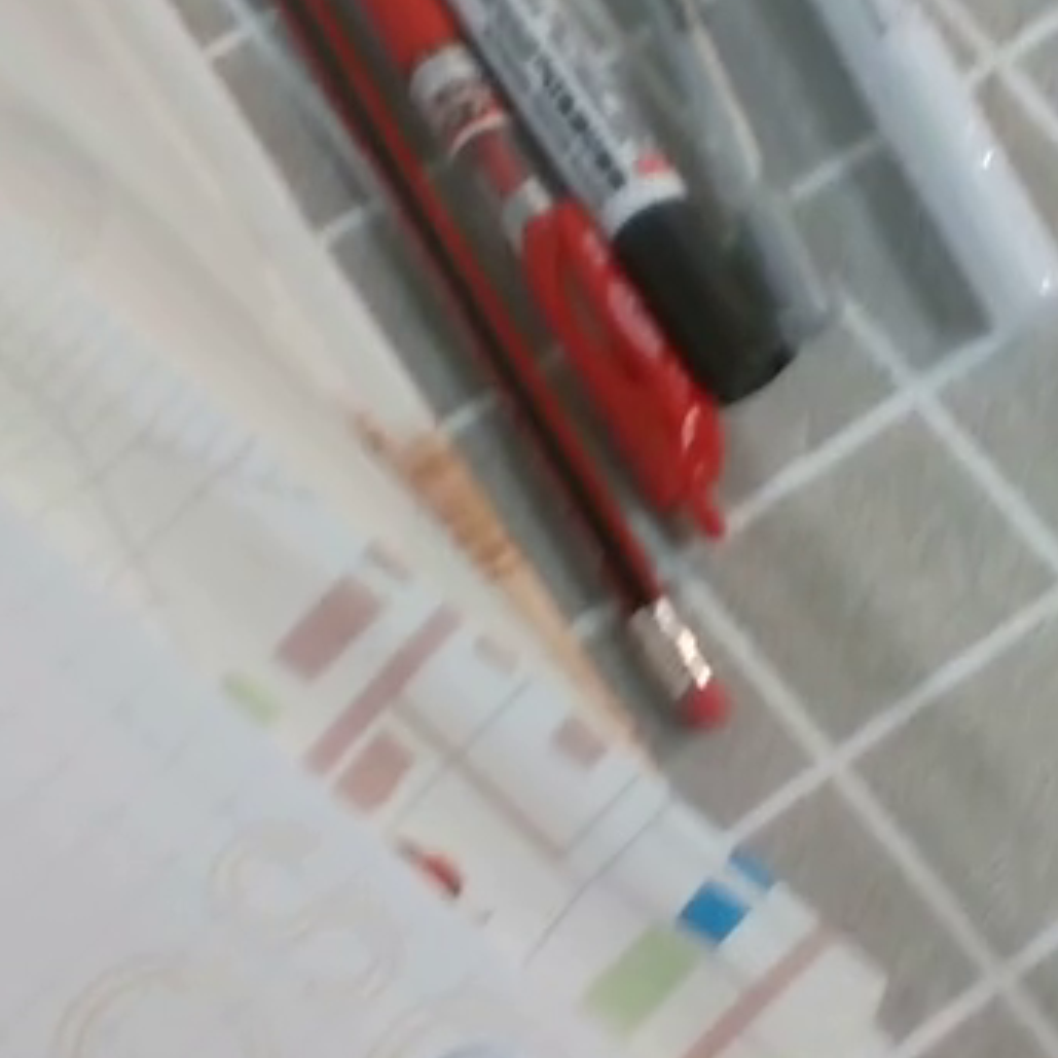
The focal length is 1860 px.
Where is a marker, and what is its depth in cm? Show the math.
Pixel: (710, 303)
Opposite edges: (506, 92), (588, 37)
Span in pixels = √((588 − 506)² + (92 − 37)²) = 99 px
Actual span ≈ 1.6 cm
Depth = focal length × actual span ÷ span in pixels = 1860 × 1.6 ÷ 99 = 30.1 cm
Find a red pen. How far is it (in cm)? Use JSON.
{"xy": [661, 421], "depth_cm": 28.5}
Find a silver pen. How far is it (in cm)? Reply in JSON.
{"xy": [723, 134], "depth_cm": 29.9}
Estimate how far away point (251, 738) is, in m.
0.226
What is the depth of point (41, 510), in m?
0.240
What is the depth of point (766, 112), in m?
0.305
